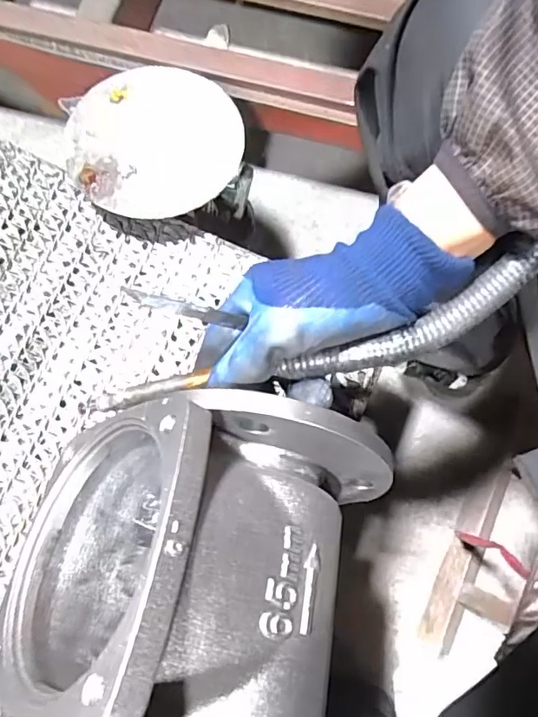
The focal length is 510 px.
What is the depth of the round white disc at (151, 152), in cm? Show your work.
Endpoints: (65, 142), (244, 142)
Physical size ≈ 17.0 cm
Size in pixels = 244 − 65 = 179 px
Distance from the camera = focal length × physical size ÷ size in pixels = 510 × 17.0 ÷ 179 = 48.4 cm
